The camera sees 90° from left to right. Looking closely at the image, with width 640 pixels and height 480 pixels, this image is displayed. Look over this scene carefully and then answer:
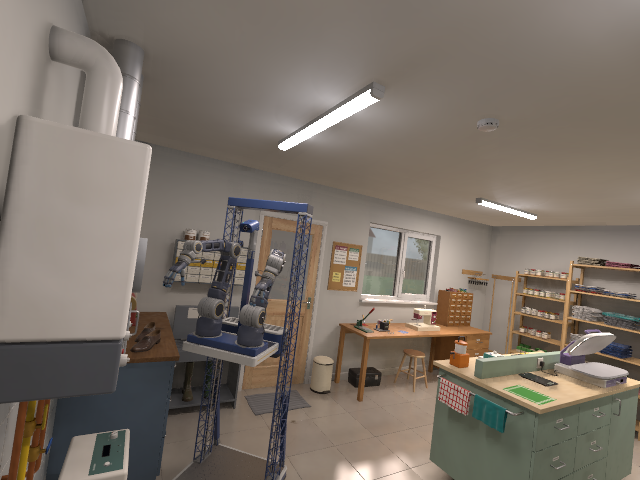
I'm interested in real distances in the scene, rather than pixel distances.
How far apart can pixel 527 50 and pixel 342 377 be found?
4009 millimetres

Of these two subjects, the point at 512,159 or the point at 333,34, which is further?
the point at 512,159

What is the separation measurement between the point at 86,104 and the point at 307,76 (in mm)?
939

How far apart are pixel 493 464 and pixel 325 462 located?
122.4 cm

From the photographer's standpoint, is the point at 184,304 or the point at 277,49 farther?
the point at 184,304

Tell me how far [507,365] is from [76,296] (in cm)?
282.1

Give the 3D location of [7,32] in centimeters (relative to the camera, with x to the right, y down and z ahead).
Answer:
(-67.2, -44.6, 68.7)

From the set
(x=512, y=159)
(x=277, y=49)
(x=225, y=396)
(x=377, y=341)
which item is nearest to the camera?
(x=277, y=49)

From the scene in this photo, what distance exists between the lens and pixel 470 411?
7.735 feet

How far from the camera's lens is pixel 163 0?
1153mm

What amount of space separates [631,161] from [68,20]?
305.8cm

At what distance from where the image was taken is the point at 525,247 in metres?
5.248

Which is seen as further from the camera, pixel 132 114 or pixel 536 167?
pixel 536 167

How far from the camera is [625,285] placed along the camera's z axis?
412.6 centimetres

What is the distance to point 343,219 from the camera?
4196 mm

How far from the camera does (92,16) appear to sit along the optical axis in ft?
4.239

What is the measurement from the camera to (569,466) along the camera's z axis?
219.8 centimetres

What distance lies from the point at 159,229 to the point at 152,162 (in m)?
0.651

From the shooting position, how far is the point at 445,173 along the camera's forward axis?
286.6 centimetres

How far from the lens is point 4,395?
2.582 ft

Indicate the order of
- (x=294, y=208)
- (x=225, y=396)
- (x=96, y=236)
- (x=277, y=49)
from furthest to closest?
(x=225, y=396) > (x=294, y=208) > (x=277, y=49) > (x=96, y=236)

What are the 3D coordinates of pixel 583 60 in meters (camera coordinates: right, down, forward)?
(0.984, -0.671, 1.192)

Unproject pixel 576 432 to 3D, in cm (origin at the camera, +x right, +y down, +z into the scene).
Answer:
(179.5, 134.7, 223.3)
